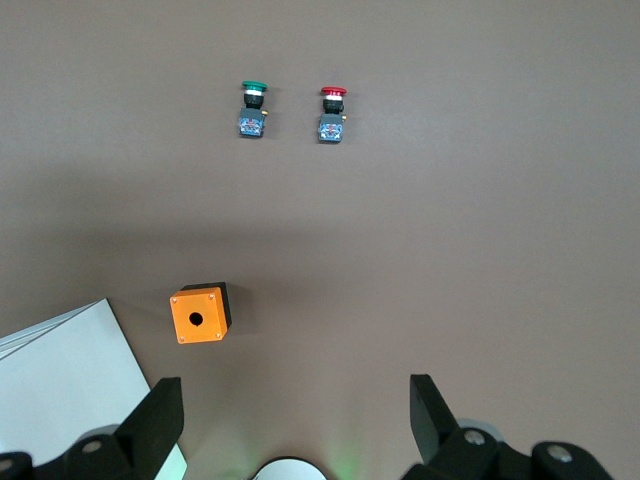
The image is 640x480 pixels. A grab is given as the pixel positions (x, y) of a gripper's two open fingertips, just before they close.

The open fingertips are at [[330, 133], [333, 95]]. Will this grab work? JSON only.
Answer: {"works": false, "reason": "too_narrow"}

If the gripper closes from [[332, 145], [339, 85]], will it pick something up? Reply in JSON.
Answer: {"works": true}

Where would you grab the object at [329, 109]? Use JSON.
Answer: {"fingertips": [[314, 114], [349, 116]]}

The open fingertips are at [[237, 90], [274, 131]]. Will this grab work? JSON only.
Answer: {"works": true}

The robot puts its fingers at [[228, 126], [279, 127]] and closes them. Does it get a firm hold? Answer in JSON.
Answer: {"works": true}

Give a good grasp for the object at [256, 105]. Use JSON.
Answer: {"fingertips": [[237, 108], [274, 112]]}

